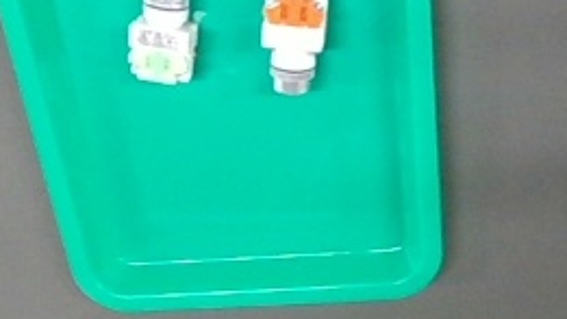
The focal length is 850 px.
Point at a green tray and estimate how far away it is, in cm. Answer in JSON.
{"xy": [213, 189], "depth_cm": 60.1}
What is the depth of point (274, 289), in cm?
60.5
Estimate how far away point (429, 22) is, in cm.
50.2
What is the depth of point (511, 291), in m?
0.62
